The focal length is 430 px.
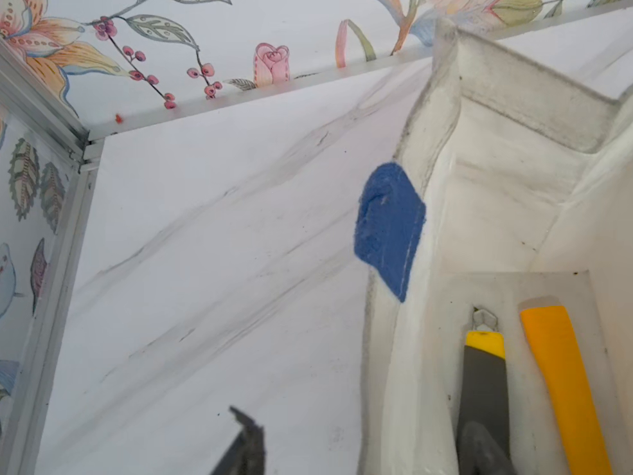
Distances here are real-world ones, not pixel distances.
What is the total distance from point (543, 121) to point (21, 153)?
57.0cm

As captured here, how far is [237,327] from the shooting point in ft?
1.301

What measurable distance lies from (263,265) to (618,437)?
0.306 metres

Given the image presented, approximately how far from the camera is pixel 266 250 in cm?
42.4

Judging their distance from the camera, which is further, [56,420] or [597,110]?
[56,420]

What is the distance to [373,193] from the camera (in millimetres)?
131

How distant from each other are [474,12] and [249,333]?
427 millimetres

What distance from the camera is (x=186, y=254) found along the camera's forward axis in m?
0.445

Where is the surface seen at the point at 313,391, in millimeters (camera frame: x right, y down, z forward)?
(0, 113, 354)

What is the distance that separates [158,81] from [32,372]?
0.323 metres

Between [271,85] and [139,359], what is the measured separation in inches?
13.09

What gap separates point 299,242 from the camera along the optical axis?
0.419 meters

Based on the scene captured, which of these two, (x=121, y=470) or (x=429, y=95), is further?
(x=121, y=470)

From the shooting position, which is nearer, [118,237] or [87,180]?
[118,237]

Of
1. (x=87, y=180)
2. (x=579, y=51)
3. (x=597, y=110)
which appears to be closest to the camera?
(x=597, y=110)

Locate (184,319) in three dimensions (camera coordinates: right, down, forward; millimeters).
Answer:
(-116, 68, 413)

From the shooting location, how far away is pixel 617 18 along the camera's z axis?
443 millimetres

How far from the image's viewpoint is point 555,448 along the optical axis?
0.289m

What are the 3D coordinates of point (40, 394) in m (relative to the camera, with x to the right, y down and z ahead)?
(-0.245, 0.130, 0.433)

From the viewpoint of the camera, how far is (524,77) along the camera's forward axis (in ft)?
0.503

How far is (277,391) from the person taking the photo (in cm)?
36.2

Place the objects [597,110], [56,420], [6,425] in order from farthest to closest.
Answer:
[6,425]
[56,420]
[597,110]

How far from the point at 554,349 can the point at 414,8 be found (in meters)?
0.379
